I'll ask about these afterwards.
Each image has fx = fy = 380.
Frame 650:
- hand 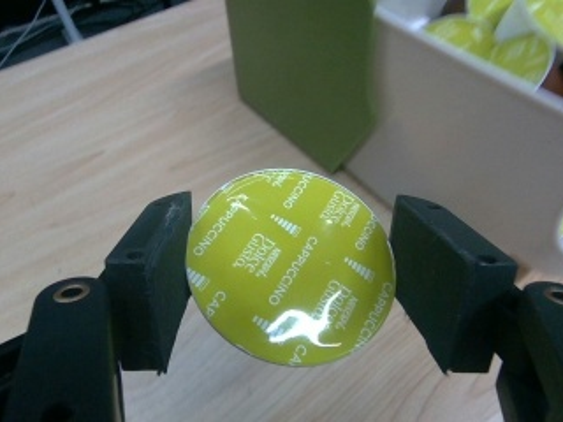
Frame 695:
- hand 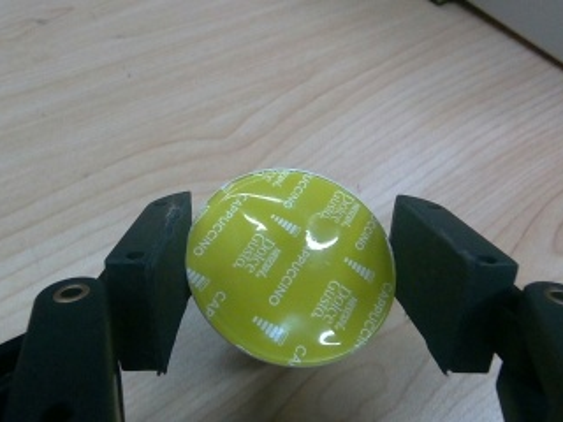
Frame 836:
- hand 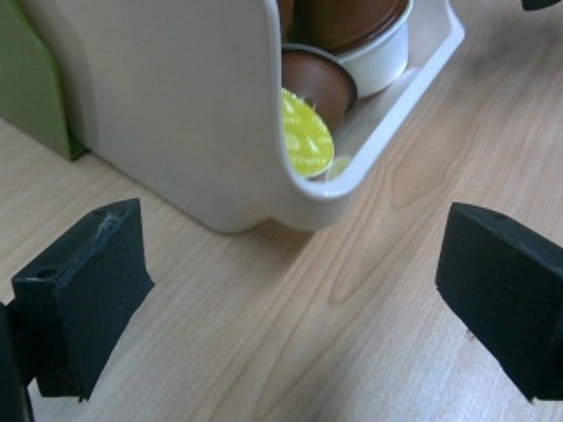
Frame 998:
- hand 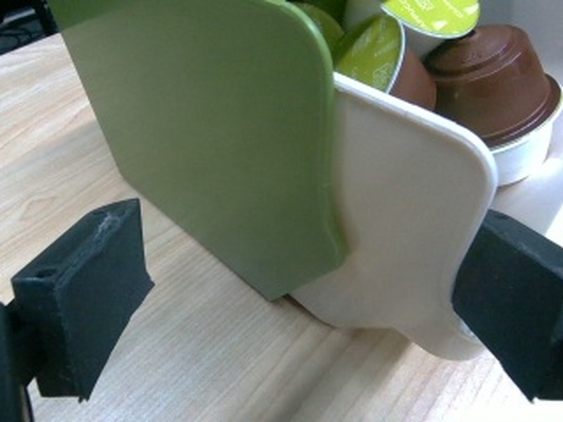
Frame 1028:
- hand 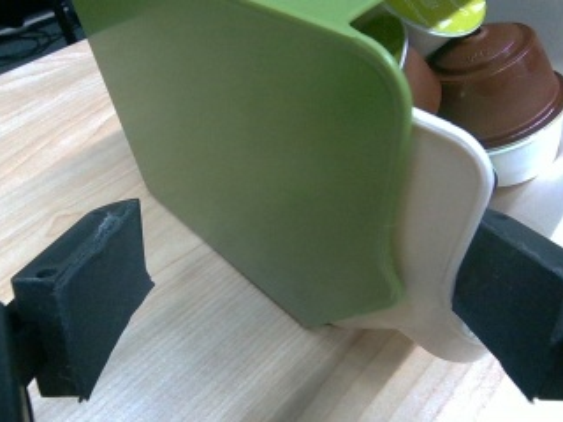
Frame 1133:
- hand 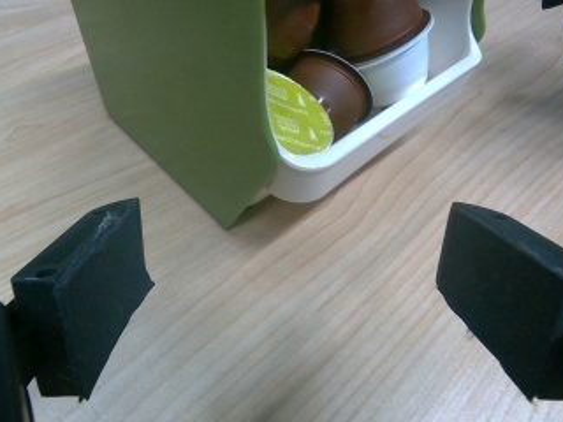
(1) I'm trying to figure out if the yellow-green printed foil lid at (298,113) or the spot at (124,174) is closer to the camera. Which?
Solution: yellow-green printed foil lid at (298,113)
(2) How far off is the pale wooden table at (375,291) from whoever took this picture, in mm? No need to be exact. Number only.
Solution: 172
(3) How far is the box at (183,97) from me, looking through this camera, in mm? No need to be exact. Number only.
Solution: 144
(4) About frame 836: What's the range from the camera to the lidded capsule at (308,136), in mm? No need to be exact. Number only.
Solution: 143
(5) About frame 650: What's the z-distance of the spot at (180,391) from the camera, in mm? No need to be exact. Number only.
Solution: 186
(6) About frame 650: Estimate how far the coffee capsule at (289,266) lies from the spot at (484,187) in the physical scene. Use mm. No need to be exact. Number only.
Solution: 132
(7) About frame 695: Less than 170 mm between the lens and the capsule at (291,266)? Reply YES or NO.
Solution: YES
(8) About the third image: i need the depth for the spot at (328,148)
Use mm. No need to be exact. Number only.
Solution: 144
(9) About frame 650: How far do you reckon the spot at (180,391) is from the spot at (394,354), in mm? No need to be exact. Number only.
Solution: 109
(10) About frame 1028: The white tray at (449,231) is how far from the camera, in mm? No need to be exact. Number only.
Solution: 72
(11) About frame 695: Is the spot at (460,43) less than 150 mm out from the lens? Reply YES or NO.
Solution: NO
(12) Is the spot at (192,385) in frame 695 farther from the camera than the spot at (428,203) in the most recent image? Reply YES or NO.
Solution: NO
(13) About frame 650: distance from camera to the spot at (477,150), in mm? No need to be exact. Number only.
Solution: 171
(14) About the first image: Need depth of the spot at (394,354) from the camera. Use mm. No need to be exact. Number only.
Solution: 195
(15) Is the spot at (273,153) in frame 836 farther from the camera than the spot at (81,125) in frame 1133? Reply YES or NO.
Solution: NO
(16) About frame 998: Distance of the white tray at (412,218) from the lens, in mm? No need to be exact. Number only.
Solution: 77
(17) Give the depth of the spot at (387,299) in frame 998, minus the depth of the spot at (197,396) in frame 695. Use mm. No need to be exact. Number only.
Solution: -21
